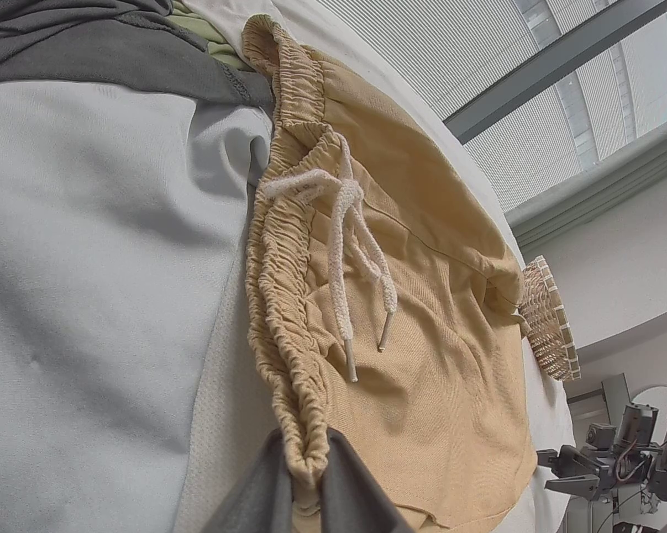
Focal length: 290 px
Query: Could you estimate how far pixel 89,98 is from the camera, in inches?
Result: 2.7 in
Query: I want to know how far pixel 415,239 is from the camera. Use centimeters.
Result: 23.7 cm
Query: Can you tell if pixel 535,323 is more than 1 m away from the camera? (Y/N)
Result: N
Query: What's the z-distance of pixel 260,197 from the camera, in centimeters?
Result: 13.2 cm
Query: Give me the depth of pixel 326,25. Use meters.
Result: 0.492 m
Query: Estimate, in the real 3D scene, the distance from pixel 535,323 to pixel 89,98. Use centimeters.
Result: 64.8 cm
